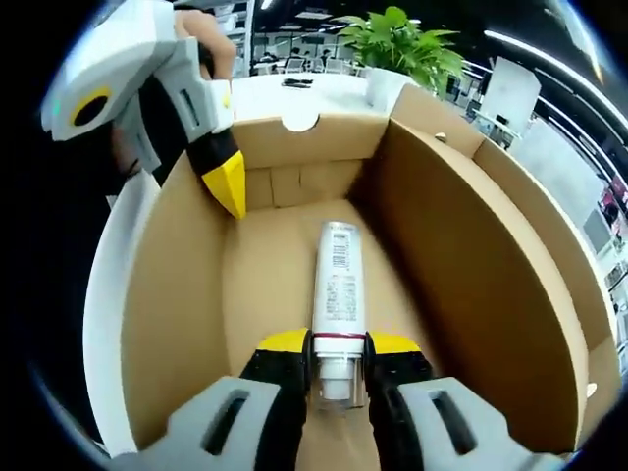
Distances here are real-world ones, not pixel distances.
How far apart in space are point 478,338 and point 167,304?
0.566 feet

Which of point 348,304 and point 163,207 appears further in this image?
point 348,304

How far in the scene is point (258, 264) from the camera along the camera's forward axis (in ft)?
0.511

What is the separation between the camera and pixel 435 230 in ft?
0.420

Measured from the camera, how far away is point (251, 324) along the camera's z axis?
0.126 meters

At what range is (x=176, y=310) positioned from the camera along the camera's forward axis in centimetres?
7.4

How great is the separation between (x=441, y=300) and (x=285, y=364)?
0.112 meters

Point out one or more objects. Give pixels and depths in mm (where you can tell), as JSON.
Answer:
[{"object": "white tube", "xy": [337, 287], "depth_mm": 118}, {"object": "open box", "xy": [471, 265], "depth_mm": 102}, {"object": "white table", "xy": [285, 94], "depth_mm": 540}, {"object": "green plant", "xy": [398, 39]}]

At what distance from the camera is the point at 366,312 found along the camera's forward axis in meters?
0.139

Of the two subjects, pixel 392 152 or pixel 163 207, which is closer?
pixel 163 207

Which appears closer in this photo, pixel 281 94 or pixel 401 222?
pixel 401 222

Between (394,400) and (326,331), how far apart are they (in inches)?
2.25

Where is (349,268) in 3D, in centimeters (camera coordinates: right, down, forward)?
(1.3, 1.8, 12.8)

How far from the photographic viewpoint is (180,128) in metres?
0.086

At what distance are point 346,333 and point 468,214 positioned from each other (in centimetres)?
9.6

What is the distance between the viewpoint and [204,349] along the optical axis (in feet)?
0.290

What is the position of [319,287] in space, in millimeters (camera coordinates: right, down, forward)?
(-6, 28, 122)

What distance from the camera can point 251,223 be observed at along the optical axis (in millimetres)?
181
